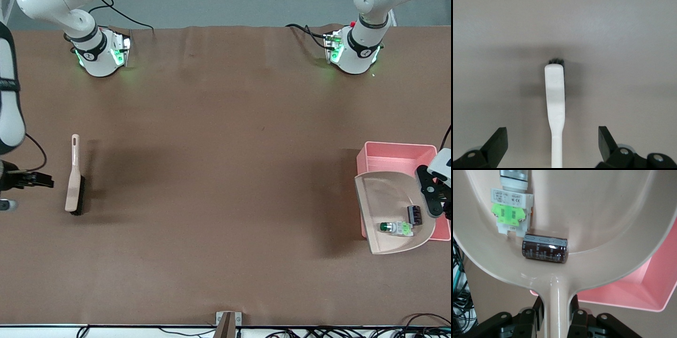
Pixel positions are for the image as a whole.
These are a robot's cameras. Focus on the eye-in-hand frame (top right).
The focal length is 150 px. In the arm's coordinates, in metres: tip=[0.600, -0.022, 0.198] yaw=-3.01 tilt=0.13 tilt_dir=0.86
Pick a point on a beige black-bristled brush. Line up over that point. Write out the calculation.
Beige black-bristled brush: pixel (555, 96)
Where the gripper would land: (564, 87)
Error right in the image ≈ -0.018 m
Error up in the image ≈ -0.017 m
Image right, in the arm's axes = (cos(yaw), sin(yaw)) = (cos(-3.01), sin(-3.01)) = (-0.991, -0.131)
Image up, in the arm's axes = (-sin(yaw), cos(yaw)) = (0.131, -0.991)
Move = error right × image right + error up × image up = -0.018 × (-0.991, -0.131) + (-0.017) × (0.131, -0.991) = (0.016, 0.019) m
Target = tip + move = (0.600, -0.022) + (0.016, 0.019) = (0.616, -0.003) m
Distance to move = √(0.016² + 0.019²) = 0.025 m
Lined up to begin with (within 0.02 m)? 0.025 ≥ 0.02, so no
